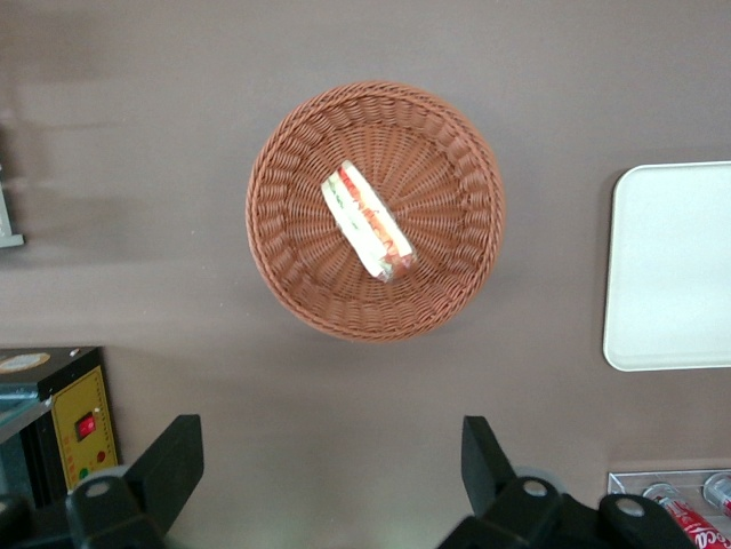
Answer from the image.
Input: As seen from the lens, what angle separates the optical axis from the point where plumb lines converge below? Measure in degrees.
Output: Approx. 11 deg
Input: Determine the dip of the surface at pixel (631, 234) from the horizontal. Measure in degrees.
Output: Approx. 1 deg
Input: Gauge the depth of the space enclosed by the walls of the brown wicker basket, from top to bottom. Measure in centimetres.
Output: Approx. 5 centimetres
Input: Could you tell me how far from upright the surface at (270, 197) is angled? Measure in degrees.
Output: Approx. 29 deg
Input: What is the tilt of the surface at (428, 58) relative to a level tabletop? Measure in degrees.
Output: Approx. 0 deg
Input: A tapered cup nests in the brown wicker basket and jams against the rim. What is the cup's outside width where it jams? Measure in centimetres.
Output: Approx. 27 centimetres
